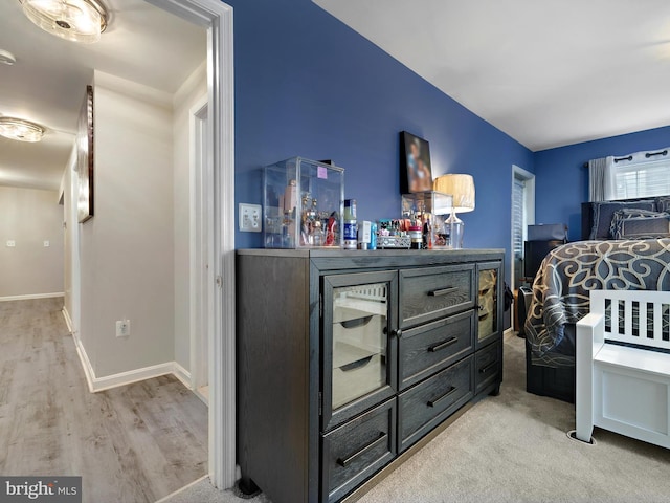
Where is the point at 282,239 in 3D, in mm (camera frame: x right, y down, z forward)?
(-245, -56, 1460)

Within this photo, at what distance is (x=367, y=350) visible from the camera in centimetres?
130

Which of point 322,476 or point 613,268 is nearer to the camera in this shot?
point 322,476

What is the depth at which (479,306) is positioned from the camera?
1.98 metres

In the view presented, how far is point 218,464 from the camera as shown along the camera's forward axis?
1336 millimetres

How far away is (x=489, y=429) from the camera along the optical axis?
1.75m

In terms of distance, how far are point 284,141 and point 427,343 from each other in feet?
4.01

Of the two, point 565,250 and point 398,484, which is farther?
point 565,250

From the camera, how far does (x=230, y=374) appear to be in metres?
1.35

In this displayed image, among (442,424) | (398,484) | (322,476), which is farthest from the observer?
(442,424)

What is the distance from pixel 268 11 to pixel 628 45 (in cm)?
245

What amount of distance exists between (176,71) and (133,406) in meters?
2.30

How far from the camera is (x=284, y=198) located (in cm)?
150

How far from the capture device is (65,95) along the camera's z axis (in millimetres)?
2574

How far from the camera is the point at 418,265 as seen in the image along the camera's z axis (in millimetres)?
1460

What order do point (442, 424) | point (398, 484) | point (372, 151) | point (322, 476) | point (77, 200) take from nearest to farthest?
1. point (322, 476)
2. point (398, 484)
3. point (442, 424)
4. point (372, 151)
5. point (77, 200)

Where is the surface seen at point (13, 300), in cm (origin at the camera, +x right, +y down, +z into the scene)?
(-625, 94, 612)

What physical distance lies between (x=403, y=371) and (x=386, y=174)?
1.36 metres

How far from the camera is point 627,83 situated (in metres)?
2.69

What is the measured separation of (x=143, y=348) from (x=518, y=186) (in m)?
4.92

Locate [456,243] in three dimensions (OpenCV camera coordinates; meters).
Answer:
(1.03, -0.07, 2.66)

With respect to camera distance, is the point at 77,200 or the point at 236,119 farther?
the point at 77,200

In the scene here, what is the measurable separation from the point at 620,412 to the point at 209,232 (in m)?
2.15
